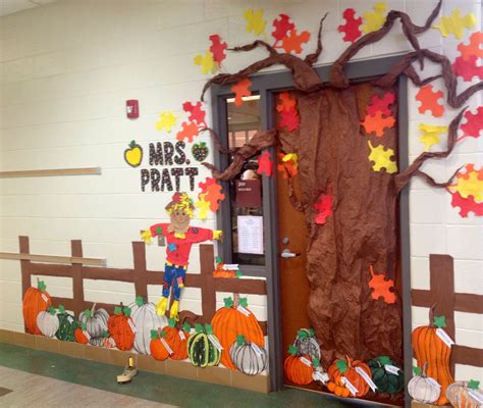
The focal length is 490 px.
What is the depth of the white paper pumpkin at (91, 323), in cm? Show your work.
Endpoints: (93, 303), (93, 338)
True span: about 28.8 cm
Span in the image = 338 - 303 = 35 px
Distance from the camera = focal length * true span / span in the image = 490 * 28.8 / 35 = 403.2 cm
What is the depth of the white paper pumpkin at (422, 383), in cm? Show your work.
Endpoints: (425, 363), (425, 403)
True span: about 23.3 cm
Span in the image = 403 - 363 = 40 px
Distance from the camera = focal length * true span / span in the image = 490 * 23.3 / 40 = 285.4 cm
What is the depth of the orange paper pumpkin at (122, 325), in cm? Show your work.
Endpoints: (116, 306), (126, 350)
True span: about 36.3 cm
Span in the image = sqrt((126 - 116)^2 + (350 - 306)^2) = 45 px
Distance from the camera = focal length * true span / span in the image = 490 * 36.3 / 45 = 395.3 cm
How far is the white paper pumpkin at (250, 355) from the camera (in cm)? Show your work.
Endpoints: (230, 347), (265, 369)
True span: about 28.4 cm
Span in the image = sqrt((265 - 230)^2 + (369 - 347)^2) = 41 px
Distance from the camera = focal length * true span / span in the image = 490 * 28.4 / 41 = 339.4 cm
